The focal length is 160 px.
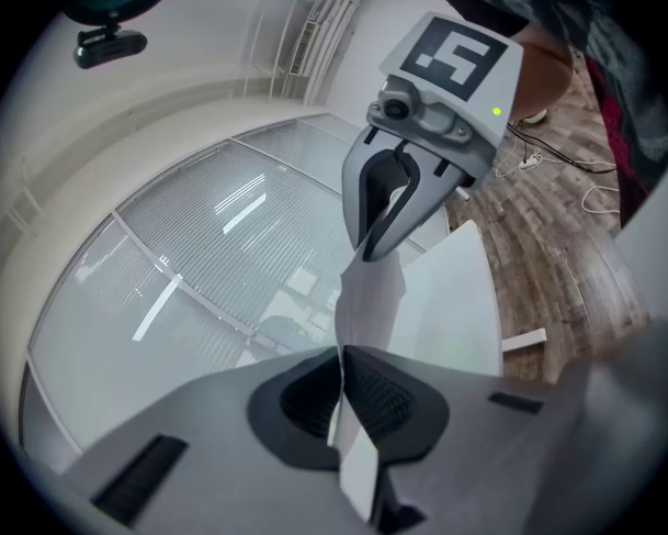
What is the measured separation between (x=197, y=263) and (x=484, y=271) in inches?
33.96

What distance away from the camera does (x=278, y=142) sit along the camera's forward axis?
1.069 meters

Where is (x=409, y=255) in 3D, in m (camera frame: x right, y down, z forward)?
(0.480, -0.077, 0.989)

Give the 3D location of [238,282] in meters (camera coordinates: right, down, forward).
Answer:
(-0.360, 0.058, 0.581)

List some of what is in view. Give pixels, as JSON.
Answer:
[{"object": "paper", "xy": [368, 304]}]

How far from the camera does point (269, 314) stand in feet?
1.893

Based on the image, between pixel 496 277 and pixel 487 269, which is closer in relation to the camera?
pixel 487 269

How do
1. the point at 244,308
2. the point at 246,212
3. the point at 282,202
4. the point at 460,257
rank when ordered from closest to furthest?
the point at 460,257, the point at 244,308, the point at 246,212, the point at 282,202

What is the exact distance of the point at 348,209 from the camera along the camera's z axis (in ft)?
0.441

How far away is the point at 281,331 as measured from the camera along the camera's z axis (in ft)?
1.862

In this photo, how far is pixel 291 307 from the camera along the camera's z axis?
2.035 feet

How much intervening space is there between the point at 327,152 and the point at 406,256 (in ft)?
3.442

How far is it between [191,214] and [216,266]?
0.307 metres

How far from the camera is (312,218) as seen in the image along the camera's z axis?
84.0 cm

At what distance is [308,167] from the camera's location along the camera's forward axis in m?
1.020

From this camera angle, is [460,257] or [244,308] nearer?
[460,257]

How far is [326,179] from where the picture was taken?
40.09 inches

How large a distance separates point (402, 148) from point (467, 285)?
0.963ft
